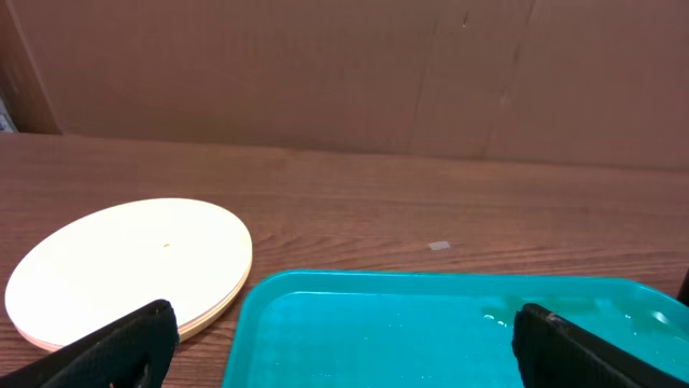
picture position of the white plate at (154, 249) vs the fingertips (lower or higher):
higher
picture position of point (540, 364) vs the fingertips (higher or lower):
lower
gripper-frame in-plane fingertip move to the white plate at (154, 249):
19 cm left and 13 cm down
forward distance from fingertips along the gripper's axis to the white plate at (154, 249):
21 cm
